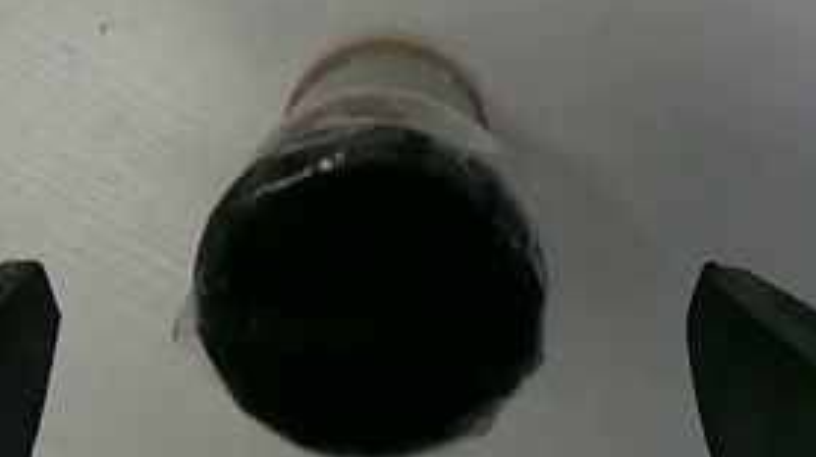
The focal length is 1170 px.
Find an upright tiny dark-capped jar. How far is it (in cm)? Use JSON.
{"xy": [369, 308], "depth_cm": 13.0}
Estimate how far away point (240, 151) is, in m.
0.235
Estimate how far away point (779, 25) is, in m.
0.225
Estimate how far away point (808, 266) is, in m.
0.234
